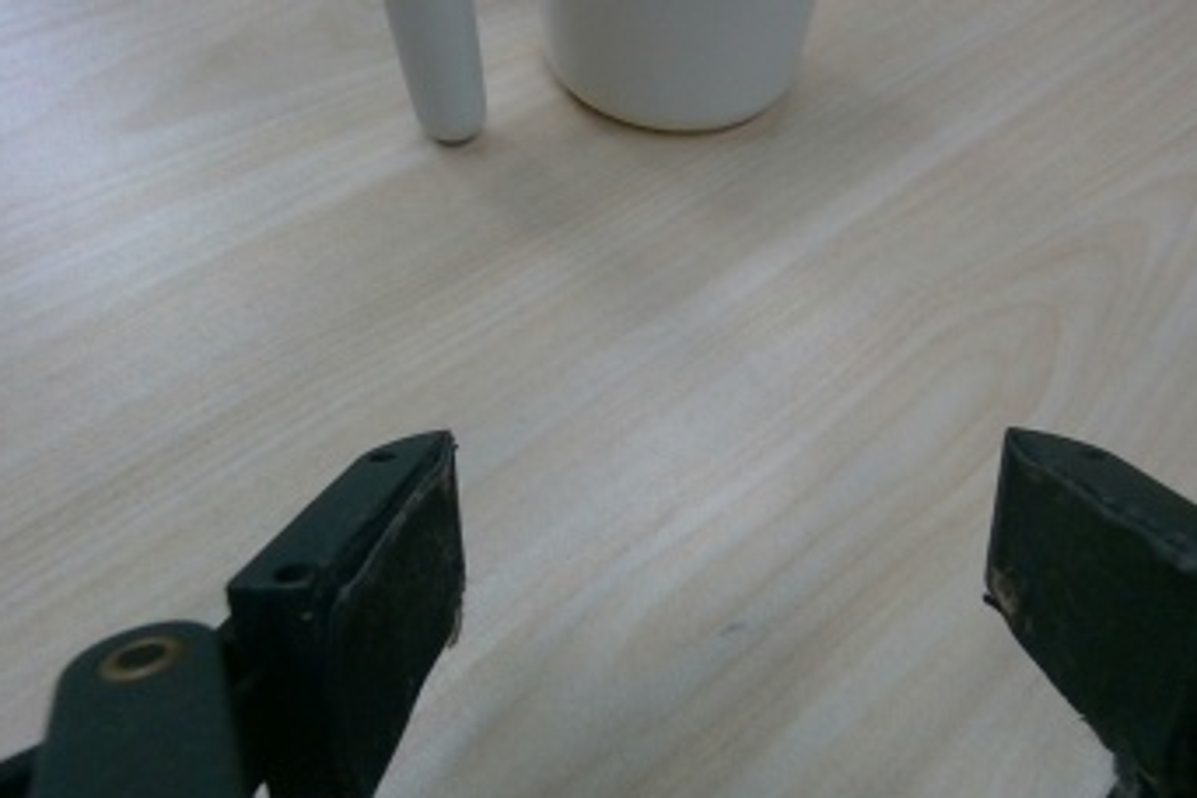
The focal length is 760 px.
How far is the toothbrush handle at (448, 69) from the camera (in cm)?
16.6
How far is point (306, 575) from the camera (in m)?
0.065
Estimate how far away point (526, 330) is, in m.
0.161
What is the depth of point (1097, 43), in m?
0.243
